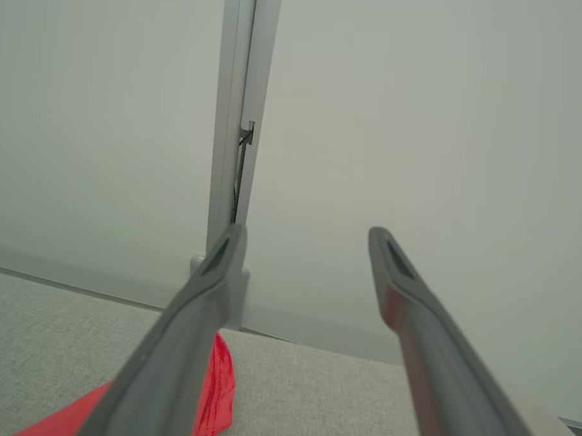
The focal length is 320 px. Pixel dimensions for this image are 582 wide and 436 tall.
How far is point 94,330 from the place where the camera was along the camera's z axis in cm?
29.9

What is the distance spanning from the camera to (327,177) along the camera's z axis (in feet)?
1.529

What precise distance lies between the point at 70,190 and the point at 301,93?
42.1 centimetres

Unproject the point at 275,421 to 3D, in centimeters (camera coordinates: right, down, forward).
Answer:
(-1.3, 16.2, 24.8)

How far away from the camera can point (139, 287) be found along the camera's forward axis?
0.623 meters

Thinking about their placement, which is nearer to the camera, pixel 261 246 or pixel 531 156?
pixel 531 156

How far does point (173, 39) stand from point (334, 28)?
0.685 feet

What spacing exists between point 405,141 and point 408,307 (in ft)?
1.299

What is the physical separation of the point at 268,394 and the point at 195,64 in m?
0.403

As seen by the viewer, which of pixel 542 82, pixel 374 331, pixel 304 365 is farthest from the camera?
pixel 374 331

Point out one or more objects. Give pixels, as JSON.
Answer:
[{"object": "garment", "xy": [216, 393]}]

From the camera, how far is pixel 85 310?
0.320m

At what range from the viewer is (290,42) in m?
0.392

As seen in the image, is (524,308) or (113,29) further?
(524,308)

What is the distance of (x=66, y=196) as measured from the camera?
548 millimetres

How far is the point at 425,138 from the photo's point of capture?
1.374 feet

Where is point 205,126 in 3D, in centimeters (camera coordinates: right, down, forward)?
(-12.3, -13.2, 45.9)

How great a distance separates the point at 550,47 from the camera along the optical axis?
0.346 metres
